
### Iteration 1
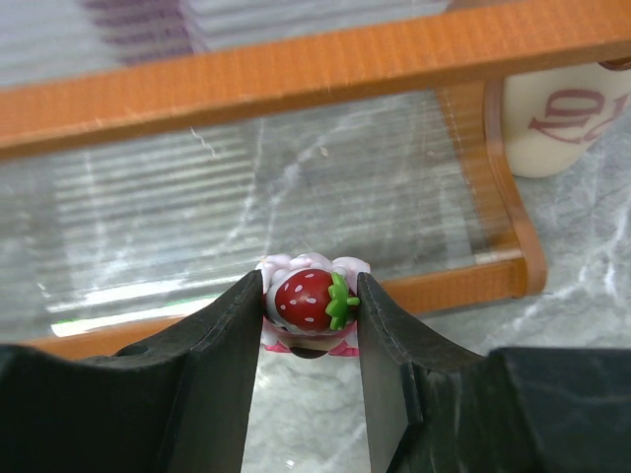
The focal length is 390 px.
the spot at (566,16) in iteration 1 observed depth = 11 cm.
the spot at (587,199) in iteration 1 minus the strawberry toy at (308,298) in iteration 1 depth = 13 cm.

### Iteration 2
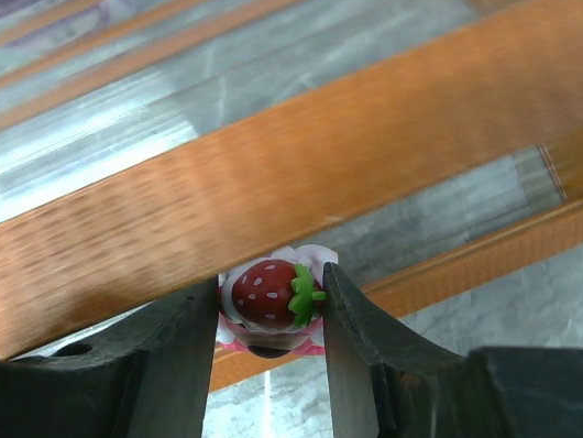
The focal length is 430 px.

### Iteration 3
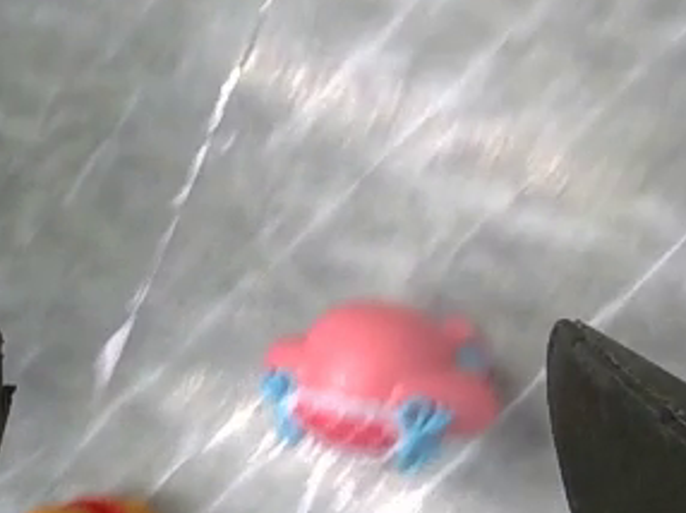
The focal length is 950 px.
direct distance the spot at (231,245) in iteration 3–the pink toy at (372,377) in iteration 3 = 9 cm.
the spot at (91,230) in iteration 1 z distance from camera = 27 cm.
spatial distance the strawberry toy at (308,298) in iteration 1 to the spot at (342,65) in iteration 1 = 7 cm.
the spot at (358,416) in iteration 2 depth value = 7 cm.
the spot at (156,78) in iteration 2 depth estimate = 23 cm.
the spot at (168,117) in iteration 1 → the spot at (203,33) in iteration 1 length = 22 cm.
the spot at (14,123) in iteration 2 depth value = 23 cm.
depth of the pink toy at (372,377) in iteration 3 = 22 cm.
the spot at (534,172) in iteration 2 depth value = 21 cm.
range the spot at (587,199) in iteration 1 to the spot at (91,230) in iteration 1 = 34 cm.
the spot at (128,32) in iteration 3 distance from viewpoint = 32 cm.
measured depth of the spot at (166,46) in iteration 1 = 27 cm.
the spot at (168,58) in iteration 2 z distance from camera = 23 cm.
